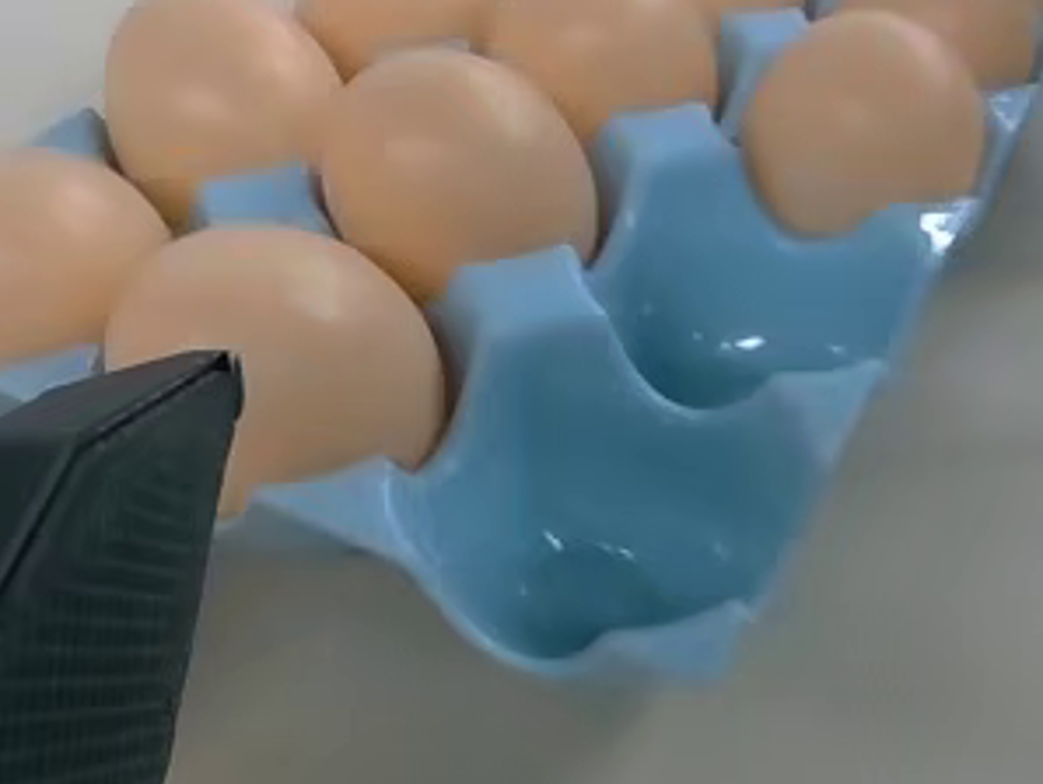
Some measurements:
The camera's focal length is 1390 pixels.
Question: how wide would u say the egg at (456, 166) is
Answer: about 3.8 cm

